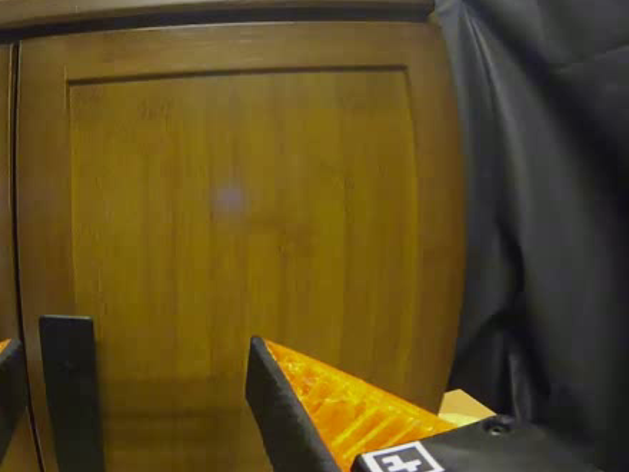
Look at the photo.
measured distance the point at [177, 341] to the shoe cabinet seen at [93, 229]: 8.9cm
measured distance the point at [170, 188] to the point at [225, 229]: 4.0cm
measured distance the point at [157, 425] to the point at [495, 120]: 108.1cm
measured distance the point at [49, 378] to the point at [451, 3]: 139.1cm
viewer distance to the point at [49, 378]: 22.0cm
the point at [170, 188] camera range: 24.2cm
